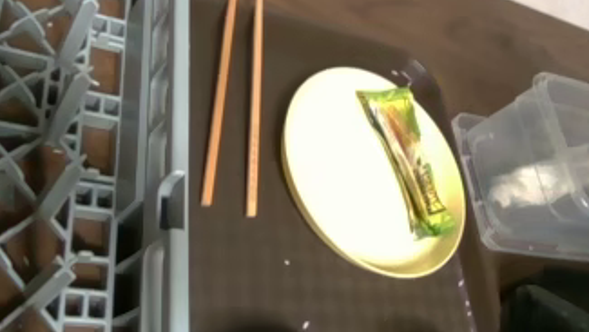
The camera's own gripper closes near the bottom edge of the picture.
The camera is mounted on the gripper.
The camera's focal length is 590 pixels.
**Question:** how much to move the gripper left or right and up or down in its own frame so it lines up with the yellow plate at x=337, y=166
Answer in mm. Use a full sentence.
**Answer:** To line the gripper up with the yellow plate at x=337, y=166 in its own frame, it should move 102 millimetres to the right and 184 millimetres down.

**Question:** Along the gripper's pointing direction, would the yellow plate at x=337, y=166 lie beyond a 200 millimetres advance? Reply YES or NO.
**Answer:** YES

